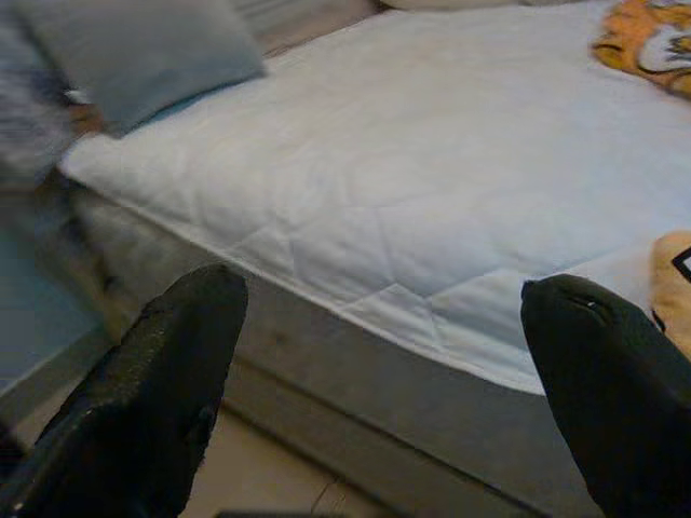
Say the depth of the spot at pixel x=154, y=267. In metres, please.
0.743 metres

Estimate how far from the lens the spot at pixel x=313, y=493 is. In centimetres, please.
80.5 centimetres

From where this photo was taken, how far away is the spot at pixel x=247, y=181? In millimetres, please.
587 millimetres

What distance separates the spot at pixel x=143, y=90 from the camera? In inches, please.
31.7 inches

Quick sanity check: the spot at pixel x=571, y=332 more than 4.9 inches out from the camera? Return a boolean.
false

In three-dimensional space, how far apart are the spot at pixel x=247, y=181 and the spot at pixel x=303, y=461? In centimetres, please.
56.4 centimetres

